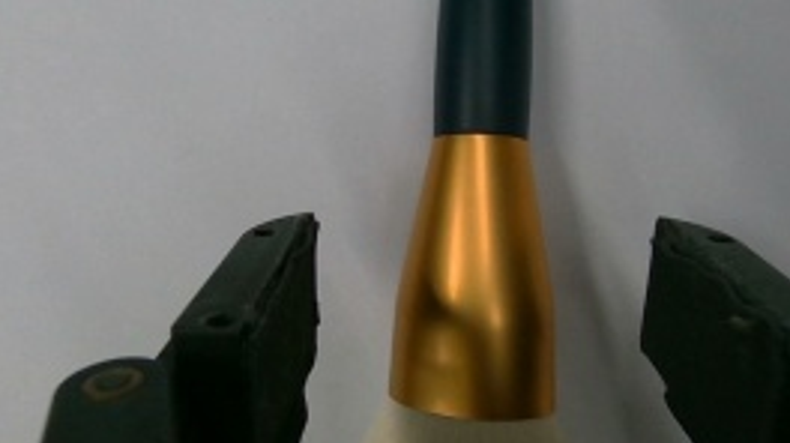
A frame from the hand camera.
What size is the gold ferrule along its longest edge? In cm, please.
Approximately 4.6 cm.

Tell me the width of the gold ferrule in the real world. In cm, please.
Approximately 2.4 cm.

